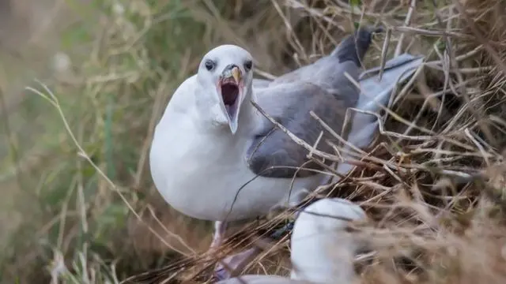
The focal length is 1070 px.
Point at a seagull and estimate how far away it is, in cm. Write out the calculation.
Location: (247, 142)
Edge pixels: (156, 187), (410, 57)
Apparent size = sqrt((410 - 156)^2 + (187 - 57)^2) = 285 px
Actual size ≈ 30.0 cm
Distance from the camera = focal length * actual size / apparent size = 1070 * 30.0 / 285 = 112.6 cm
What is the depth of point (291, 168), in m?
1.13
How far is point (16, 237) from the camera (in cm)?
134.4
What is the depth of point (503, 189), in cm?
97.0
